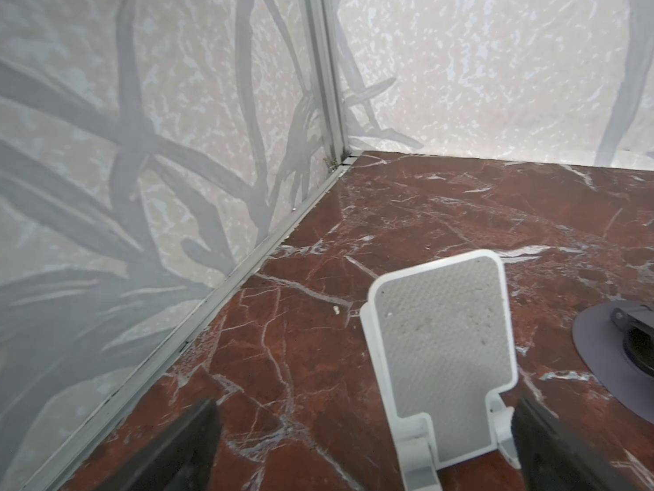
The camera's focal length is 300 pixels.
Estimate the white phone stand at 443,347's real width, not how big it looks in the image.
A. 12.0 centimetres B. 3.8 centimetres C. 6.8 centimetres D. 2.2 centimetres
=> C
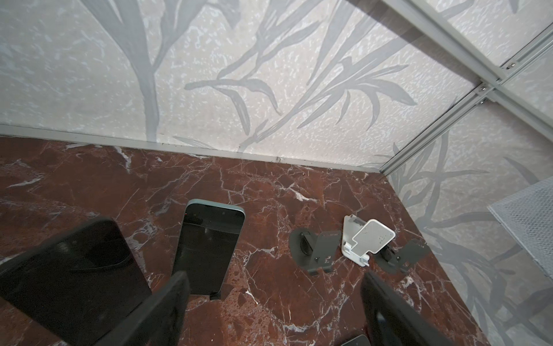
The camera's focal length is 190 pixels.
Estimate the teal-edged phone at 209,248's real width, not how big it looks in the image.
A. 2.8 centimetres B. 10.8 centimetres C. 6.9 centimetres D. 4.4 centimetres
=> C
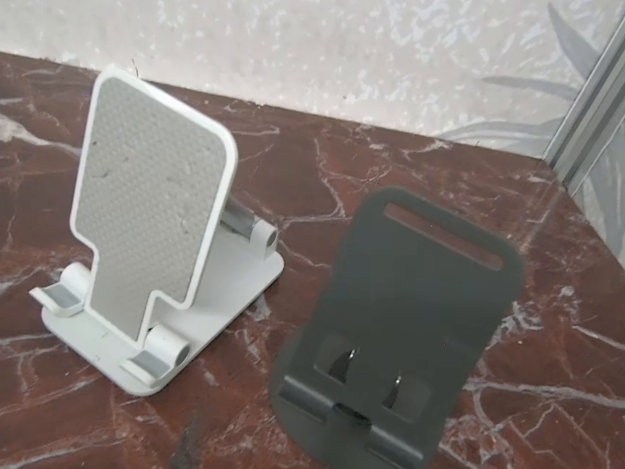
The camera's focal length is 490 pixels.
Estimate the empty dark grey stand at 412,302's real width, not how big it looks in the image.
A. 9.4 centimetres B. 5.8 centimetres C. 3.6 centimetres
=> B
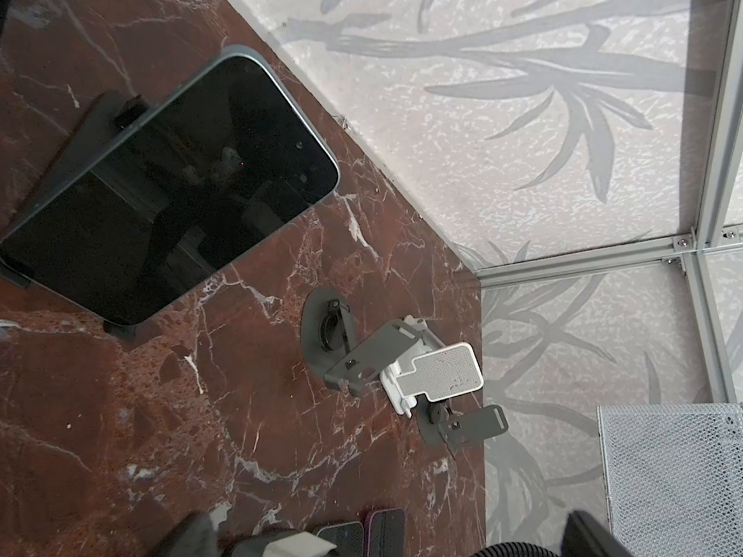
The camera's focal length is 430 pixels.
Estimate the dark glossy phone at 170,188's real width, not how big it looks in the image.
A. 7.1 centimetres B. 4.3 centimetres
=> A
